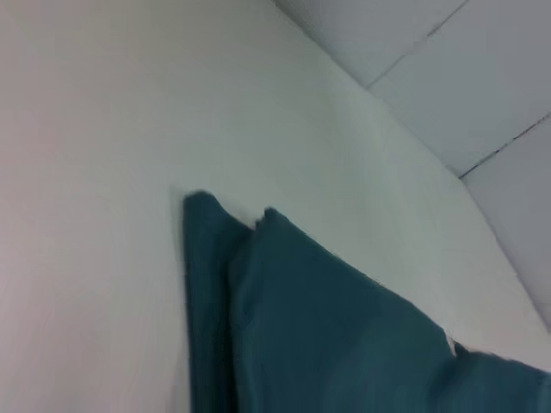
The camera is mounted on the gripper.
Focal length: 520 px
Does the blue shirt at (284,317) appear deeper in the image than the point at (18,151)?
Yes.
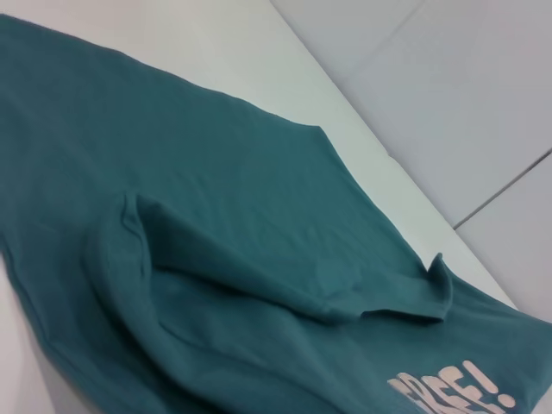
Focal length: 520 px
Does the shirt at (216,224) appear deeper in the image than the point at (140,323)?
Yes.
